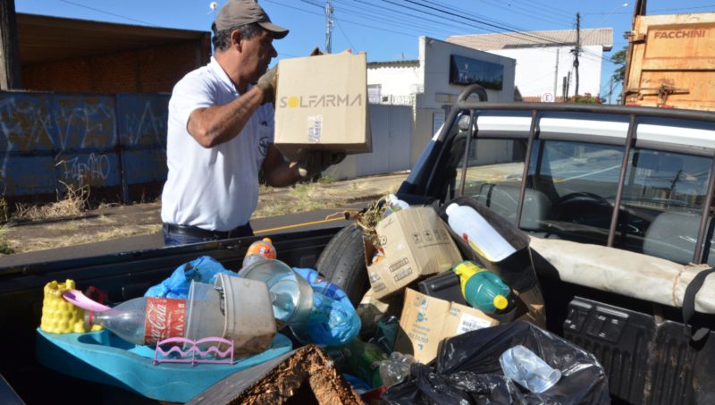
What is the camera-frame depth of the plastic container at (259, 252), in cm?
259.2
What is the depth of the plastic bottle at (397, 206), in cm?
283.0
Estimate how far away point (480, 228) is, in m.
2.330
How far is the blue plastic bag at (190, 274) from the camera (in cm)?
217.1
